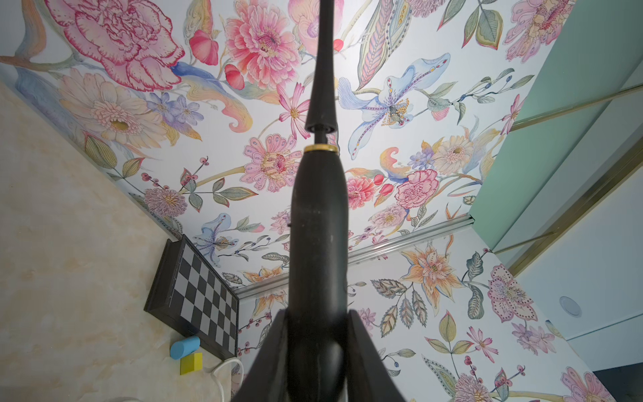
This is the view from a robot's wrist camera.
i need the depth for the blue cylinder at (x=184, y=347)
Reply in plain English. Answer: Its depth is about 44.1 cm.
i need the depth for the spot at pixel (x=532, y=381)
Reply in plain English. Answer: Its depth is about 59.9 cm.
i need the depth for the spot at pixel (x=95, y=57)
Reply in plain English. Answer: Its depth is about 30.9 cm.
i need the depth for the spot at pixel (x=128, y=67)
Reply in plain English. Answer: Its depth is about 32.5 cm.
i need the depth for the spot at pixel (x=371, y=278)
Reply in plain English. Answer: Its depth is about 83.3 cm.
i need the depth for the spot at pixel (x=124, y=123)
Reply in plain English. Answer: Its depth is about 37.2 cm.
